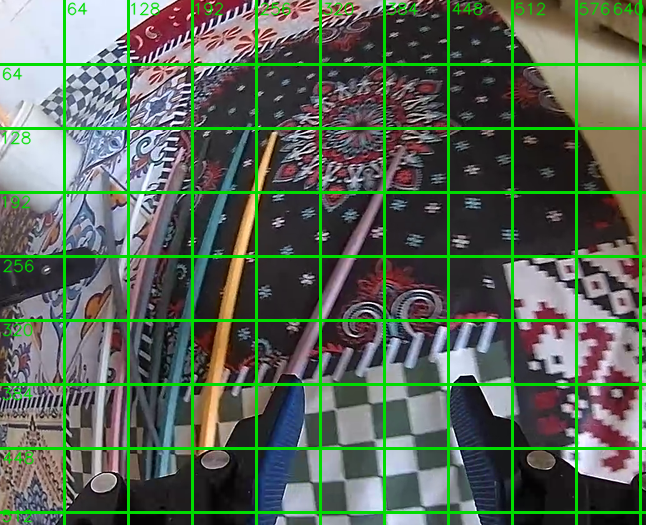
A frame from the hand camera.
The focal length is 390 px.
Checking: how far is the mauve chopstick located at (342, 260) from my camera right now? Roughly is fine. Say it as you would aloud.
Seventeen centimetres.
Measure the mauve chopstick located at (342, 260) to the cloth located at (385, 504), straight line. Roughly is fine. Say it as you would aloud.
Eleven centimetres.
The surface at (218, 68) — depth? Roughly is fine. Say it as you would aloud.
Thirty centimetres.
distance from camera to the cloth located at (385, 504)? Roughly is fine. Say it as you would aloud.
Thirteen centimetres.
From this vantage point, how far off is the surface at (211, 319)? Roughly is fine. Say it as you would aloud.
Nineteen centimetres.
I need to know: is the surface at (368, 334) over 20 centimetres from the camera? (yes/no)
No.
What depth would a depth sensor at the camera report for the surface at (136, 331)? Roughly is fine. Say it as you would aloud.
Twenty centimetres.
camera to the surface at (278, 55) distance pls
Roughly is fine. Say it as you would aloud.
Twenty-seven centimetres.
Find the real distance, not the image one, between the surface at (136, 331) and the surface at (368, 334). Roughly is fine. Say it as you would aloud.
Fourteen centimetres.
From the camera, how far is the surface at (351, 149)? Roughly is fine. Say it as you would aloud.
Twenty centimetres.
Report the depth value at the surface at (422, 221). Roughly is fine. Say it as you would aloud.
Seventeen centimetres.
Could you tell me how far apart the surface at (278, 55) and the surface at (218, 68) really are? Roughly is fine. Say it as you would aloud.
Six centimetres.
